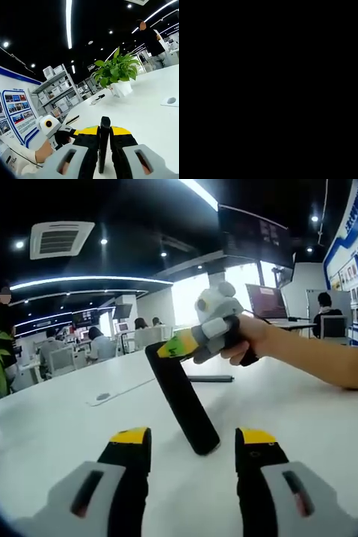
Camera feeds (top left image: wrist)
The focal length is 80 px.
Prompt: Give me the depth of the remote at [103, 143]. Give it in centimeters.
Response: 9.7 centimeters

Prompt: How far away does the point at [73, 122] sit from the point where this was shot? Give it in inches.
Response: 24.9 inches

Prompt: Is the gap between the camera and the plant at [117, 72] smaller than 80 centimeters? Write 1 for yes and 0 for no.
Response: 1

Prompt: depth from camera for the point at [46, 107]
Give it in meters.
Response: 2.781 meters

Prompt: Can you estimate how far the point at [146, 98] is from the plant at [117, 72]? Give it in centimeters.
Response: 21.9 centimeters

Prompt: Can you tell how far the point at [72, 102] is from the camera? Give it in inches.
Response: 95.2 inches

